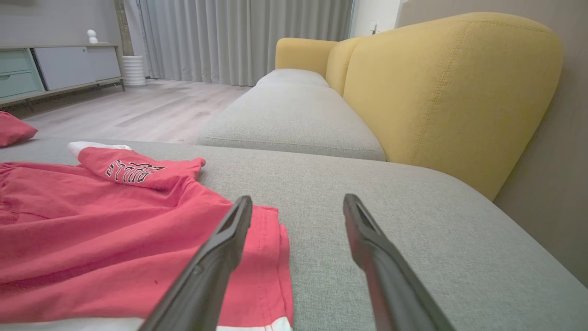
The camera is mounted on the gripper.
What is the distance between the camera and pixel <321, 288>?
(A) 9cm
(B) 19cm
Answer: B
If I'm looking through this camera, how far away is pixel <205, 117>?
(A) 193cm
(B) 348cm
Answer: A
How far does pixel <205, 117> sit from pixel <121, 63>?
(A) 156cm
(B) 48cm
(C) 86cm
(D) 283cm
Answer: A
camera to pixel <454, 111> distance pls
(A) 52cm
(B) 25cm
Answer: A
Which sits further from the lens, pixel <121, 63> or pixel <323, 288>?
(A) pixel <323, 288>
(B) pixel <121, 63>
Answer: B
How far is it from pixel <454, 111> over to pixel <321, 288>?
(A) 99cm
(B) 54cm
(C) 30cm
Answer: B
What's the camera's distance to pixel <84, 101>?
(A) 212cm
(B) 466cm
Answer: A
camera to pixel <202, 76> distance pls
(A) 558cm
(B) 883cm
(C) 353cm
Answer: C
